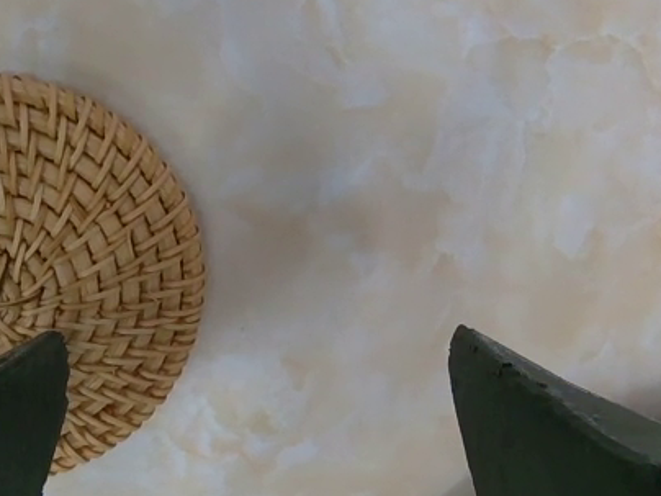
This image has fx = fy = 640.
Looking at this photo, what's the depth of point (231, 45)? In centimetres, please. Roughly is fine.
Roughly 15 centimetres from the viewpoint.
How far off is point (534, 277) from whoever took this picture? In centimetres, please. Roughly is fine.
Point (534, 277) sits about 21 centimetres away.
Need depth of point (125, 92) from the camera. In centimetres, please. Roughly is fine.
It's roughly 14 centimetres from the lens.
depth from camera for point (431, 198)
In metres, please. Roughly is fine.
0.18 metres.
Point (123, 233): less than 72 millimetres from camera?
no
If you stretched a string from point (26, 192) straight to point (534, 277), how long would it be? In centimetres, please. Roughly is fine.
Just about 15 centimetres.
